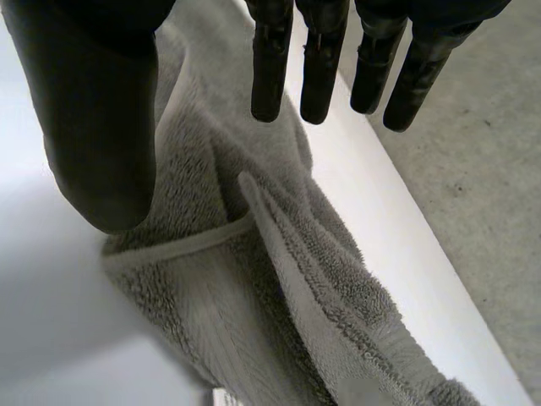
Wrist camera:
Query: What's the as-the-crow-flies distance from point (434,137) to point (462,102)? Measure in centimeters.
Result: My estimate is 7.3 cm.
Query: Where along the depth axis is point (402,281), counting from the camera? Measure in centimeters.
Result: About 48.8 cm from the camera.
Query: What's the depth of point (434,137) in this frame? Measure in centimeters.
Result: Around 61.1 cm.
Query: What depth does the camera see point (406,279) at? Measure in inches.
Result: It's roughly 19.5 in from the lens.
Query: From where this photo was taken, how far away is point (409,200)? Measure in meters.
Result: Somewhere near 0.619 m.
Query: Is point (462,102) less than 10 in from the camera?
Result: no
